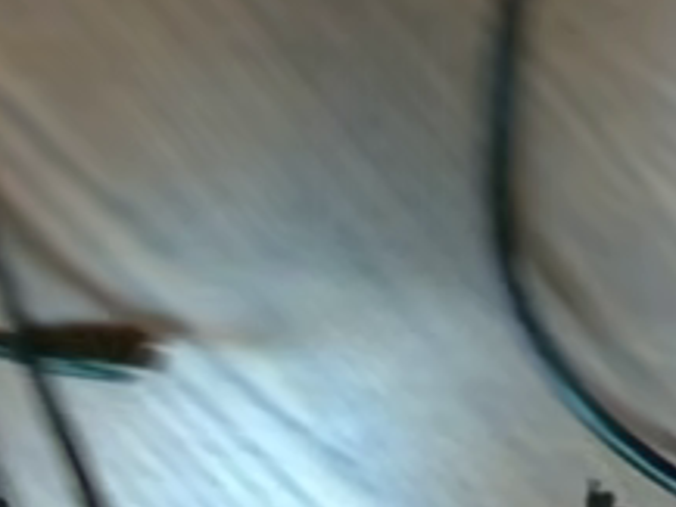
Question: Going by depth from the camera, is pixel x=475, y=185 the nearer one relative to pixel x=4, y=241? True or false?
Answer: true

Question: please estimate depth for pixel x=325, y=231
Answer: around 21.9 centimeters

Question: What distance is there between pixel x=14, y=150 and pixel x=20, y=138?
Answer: around 0.4 centimeters

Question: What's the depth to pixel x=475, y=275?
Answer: around 21.2 centimeters

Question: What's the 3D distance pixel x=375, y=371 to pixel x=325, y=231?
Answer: around 3.3 centimeters

